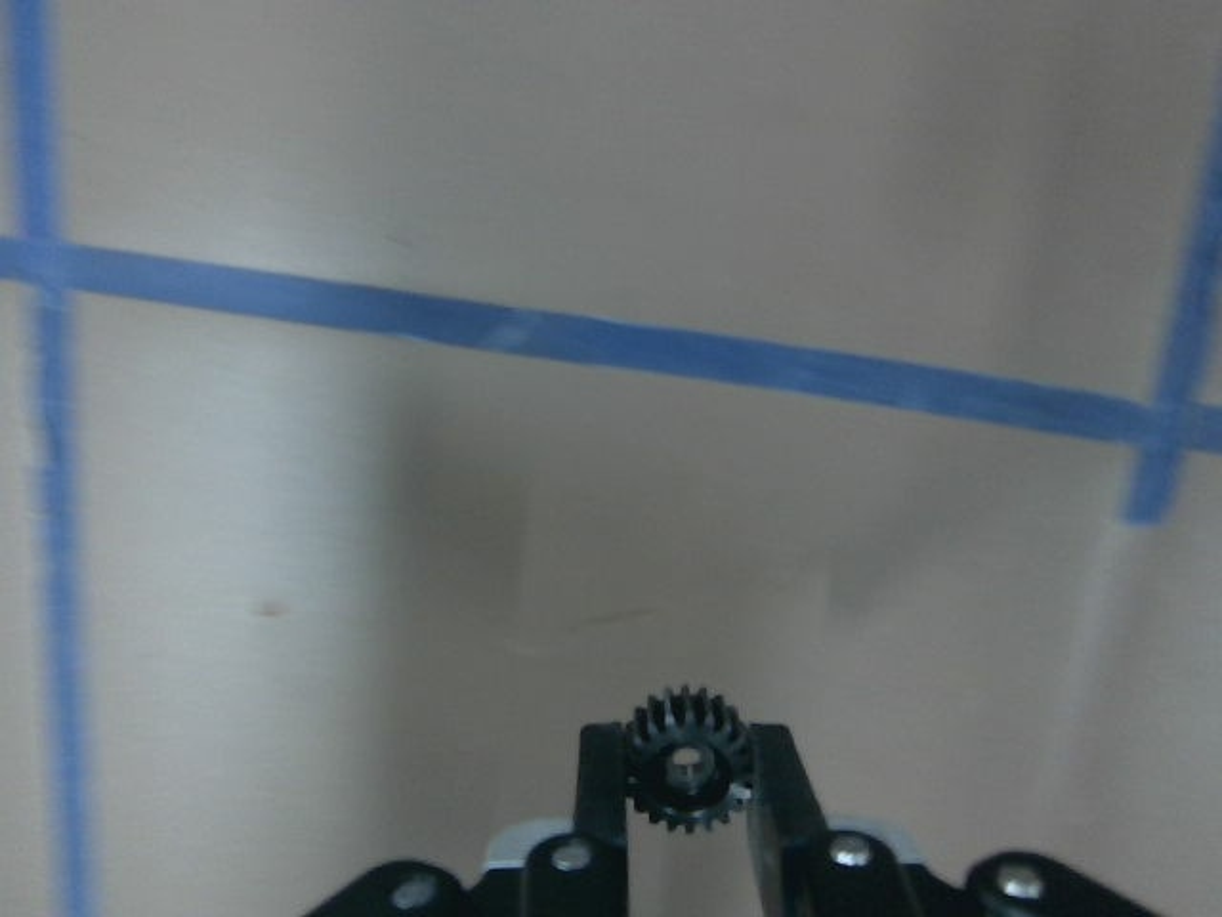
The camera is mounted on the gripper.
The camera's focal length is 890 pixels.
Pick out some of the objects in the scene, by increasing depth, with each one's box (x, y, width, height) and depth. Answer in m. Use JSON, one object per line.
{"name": "blue tape", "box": [1125, 86, 97, 437], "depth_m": 0.184}
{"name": "blue tape", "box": [10, 0, 87, 917], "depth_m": 0.192}
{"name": "blue tape", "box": [63, 246, 1086, 197], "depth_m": 0.193}
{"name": "blue tape", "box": [0, 237, 31, 44], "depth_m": 0.193}

